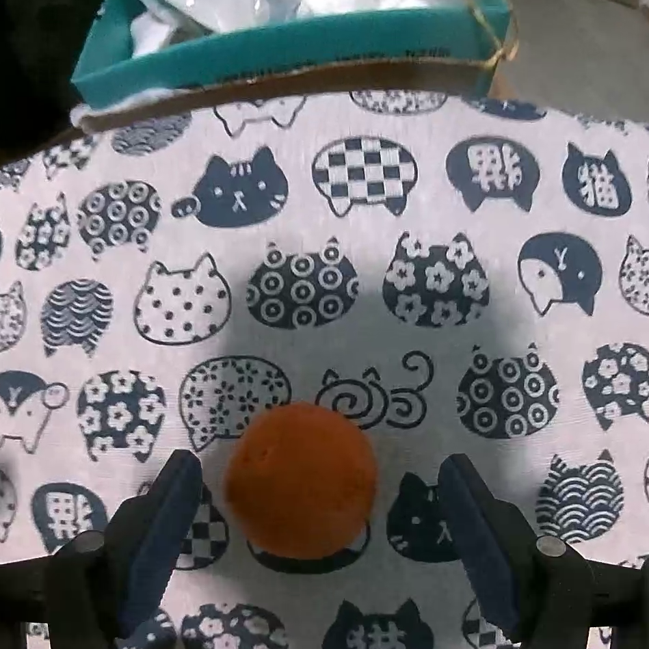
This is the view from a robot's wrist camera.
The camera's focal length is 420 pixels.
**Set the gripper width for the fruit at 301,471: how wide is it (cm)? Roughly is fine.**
4 centimetres

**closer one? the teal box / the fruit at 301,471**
the fruit

